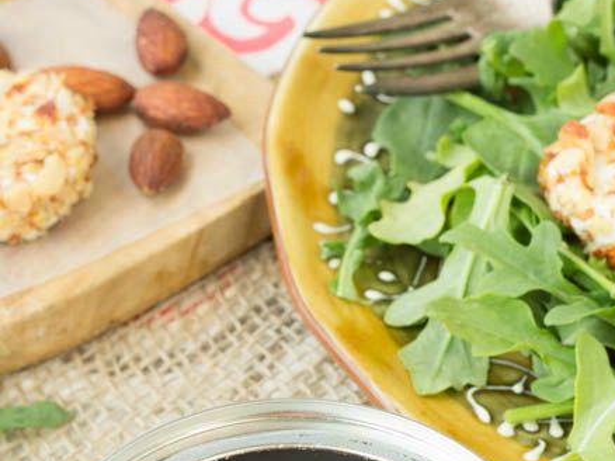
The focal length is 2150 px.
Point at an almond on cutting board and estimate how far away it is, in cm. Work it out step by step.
Position in the image: (179, 107)
Edges: (134, 100), (229, 115)
Span in pixels = √((229 - 134)² + (115 - 100)²) = 96 px
Real span ≈ 2.1 cm
Distance from the camera = focal length · real span / span in pixels = 2150 · 2.1 / 96 = 47.0 cm
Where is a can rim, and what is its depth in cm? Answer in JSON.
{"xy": [184, 458], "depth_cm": 33.4}
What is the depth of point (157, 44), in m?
0.473
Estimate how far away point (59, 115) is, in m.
0.436
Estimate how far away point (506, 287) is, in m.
0.395
